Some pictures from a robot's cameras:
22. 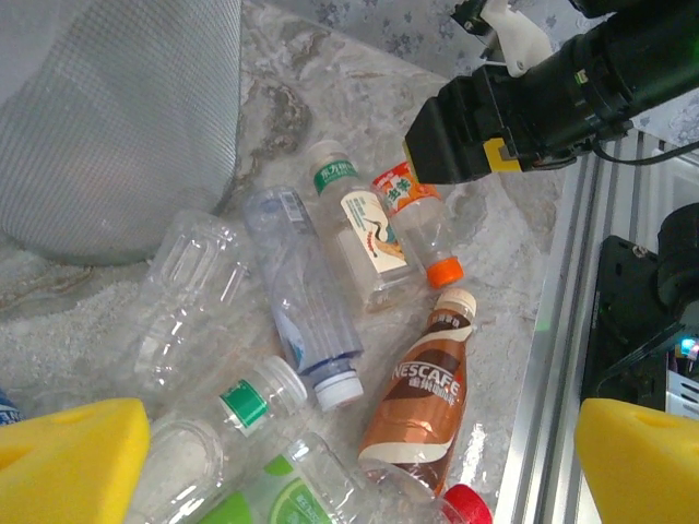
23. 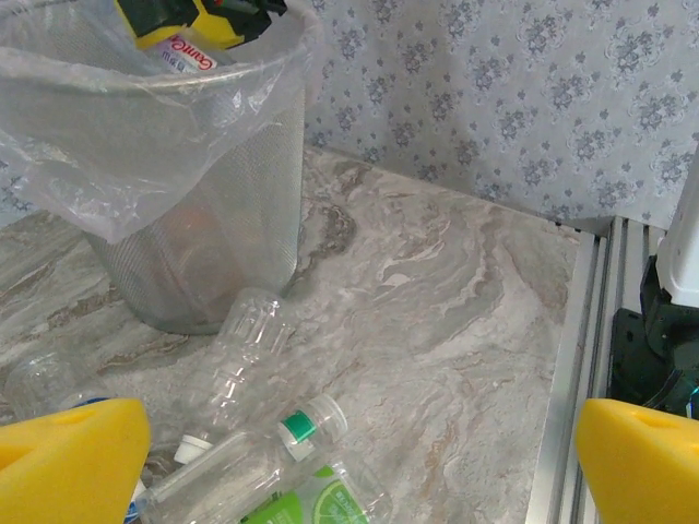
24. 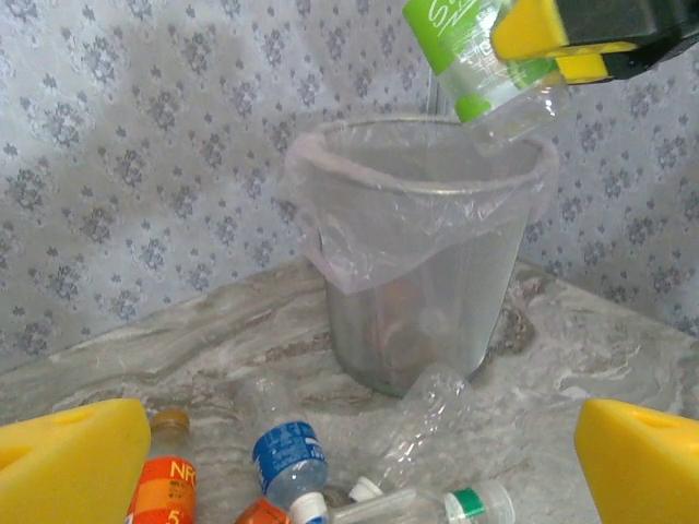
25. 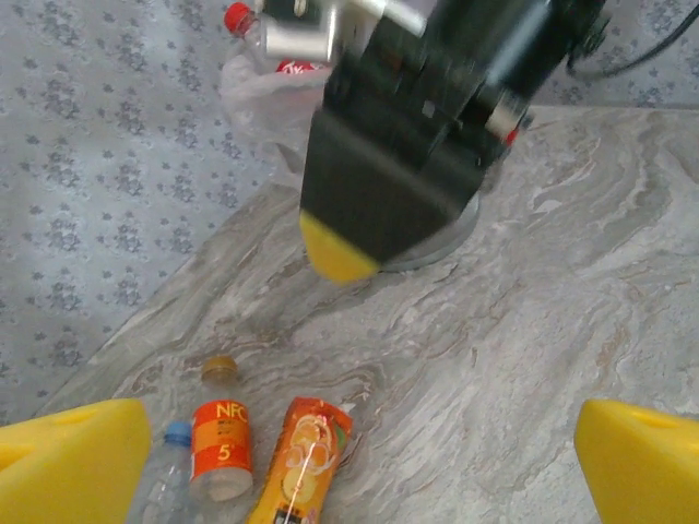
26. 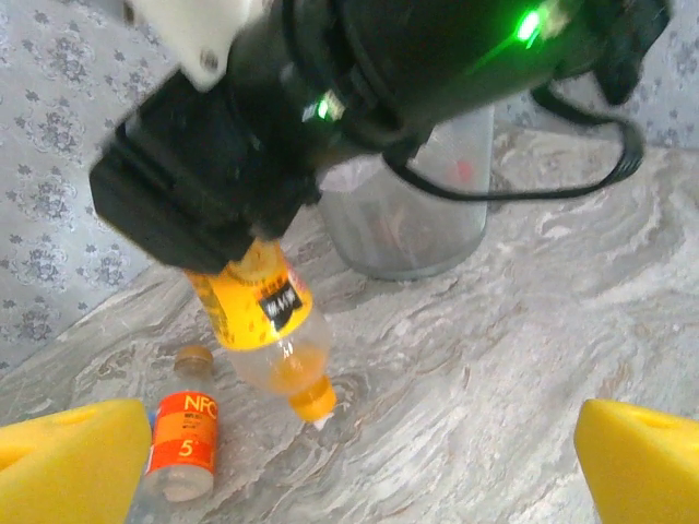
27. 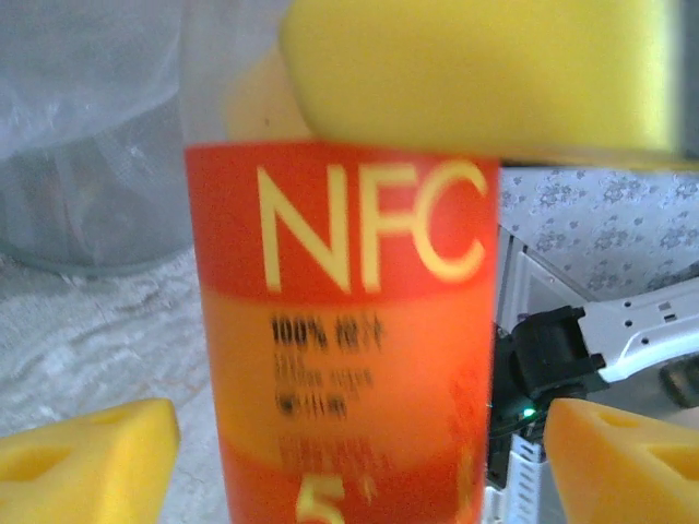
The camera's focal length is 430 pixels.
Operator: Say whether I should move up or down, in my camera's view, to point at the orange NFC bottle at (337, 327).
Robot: up
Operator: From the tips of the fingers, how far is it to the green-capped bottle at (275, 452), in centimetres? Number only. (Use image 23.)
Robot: 31.7
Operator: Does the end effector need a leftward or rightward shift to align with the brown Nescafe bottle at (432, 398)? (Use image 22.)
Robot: right
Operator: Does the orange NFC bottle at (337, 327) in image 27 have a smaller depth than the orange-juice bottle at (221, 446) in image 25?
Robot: yes
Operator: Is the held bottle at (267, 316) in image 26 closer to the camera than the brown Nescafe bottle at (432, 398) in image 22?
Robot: yes
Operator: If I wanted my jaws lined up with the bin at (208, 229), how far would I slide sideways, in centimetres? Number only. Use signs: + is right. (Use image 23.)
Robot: -13.0
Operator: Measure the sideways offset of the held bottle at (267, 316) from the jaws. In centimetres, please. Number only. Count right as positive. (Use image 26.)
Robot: -4.9
